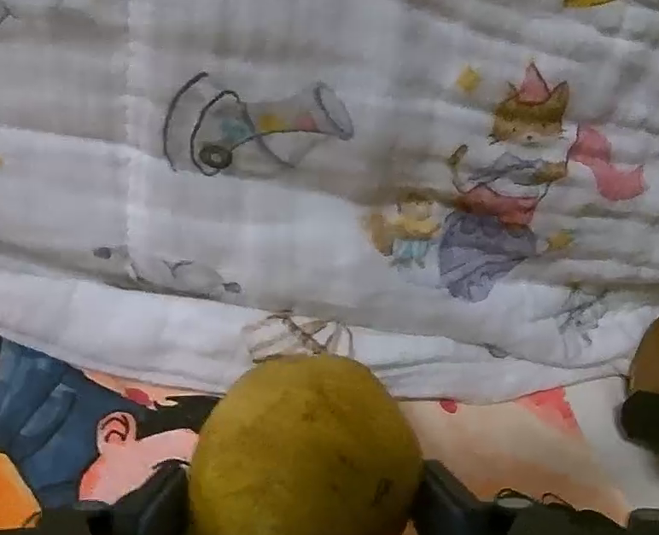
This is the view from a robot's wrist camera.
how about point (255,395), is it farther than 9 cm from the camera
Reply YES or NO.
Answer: YES
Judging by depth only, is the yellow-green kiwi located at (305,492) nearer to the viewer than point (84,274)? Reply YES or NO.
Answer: YES
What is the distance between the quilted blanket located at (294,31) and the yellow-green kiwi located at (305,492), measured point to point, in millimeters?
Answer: 105 mm
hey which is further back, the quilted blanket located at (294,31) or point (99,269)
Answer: Point (99,269)
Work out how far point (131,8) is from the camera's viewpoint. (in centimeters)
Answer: 13.2 cm
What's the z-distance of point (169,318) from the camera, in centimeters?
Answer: 17.7 cm
